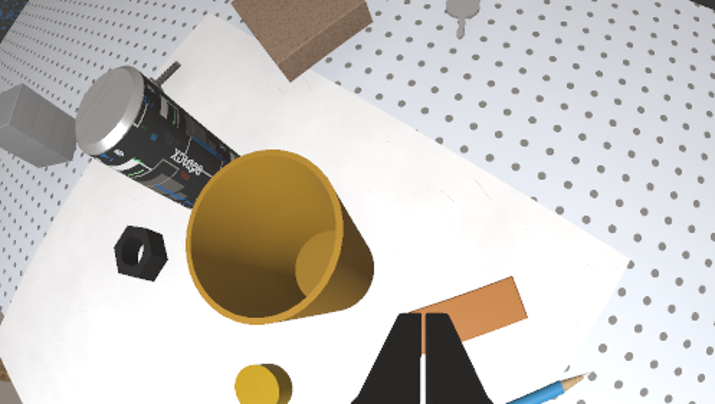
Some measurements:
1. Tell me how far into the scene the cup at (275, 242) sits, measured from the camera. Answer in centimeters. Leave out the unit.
26.7
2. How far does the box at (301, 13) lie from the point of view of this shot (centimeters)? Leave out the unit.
32.6
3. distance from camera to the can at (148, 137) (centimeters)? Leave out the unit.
21.3
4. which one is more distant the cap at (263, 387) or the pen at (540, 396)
cap
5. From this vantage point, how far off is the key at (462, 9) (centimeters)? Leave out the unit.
31.7
